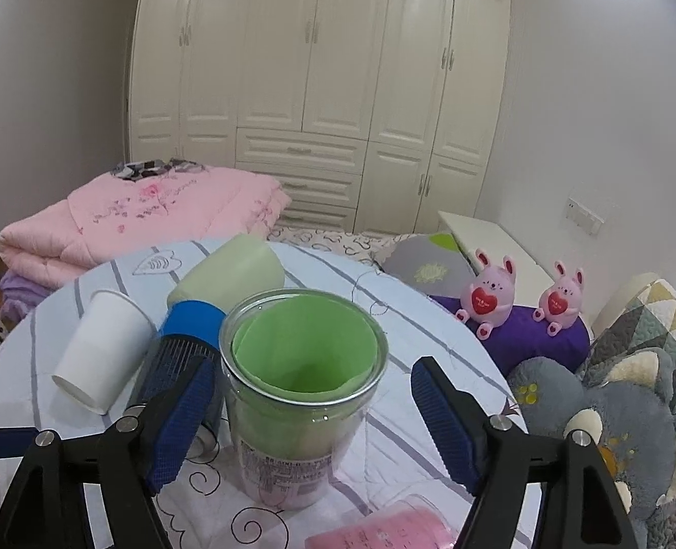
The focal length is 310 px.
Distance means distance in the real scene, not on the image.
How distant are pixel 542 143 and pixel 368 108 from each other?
978mm

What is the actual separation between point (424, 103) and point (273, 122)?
89.8cm

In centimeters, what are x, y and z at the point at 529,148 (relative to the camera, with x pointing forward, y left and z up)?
(131.2, -100.4, 64.4)

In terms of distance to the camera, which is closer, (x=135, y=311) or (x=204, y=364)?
(x=204, y=364)

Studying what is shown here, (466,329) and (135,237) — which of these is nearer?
(466,329)

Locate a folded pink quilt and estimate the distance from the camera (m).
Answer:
(144, 221), 0.803 m

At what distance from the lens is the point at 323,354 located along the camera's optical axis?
0.14 metres

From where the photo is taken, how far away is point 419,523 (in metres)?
0.11

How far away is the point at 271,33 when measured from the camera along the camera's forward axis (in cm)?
137.7

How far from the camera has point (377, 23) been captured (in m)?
1.35

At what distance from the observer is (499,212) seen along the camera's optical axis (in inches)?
64.22

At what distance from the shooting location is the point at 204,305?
232 millimetres

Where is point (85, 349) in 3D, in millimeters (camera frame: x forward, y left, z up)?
(170, 183, -55)

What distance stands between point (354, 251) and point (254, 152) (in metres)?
0.91

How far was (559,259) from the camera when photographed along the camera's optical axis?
1.09 metres

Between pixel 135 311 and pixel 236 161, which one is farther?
pixel 236 161

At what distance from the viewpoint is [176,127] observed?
5.343 ft

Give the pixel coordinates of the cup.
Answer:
[302,379]

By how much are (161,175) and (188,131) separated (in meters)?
0.71
